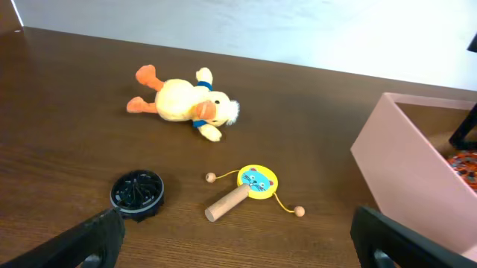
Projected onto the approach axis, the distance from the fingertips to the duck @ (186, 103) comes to 251 mm.
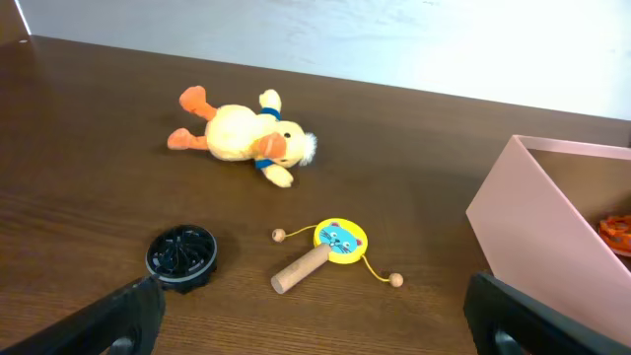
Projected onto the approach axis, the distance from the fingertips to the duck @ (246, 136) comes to 251 mm.
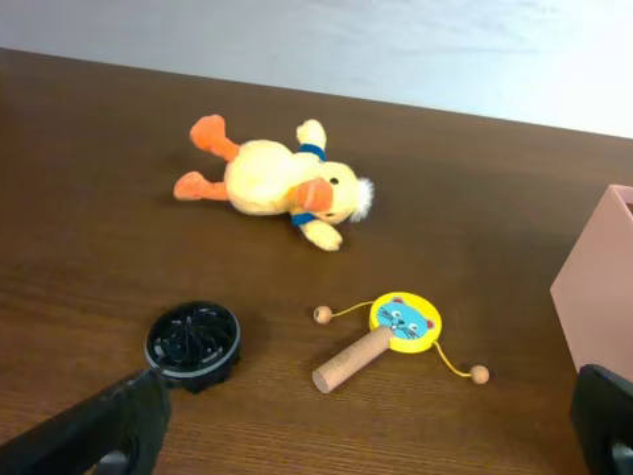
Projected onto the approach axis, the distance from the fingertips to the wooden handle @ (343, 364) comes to 122 mm.
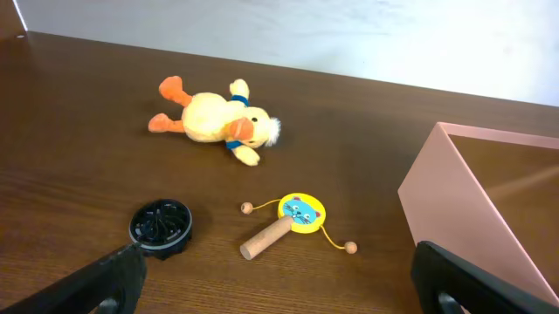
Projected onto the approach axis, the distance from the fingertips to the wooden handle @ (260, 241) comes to 122 mm.
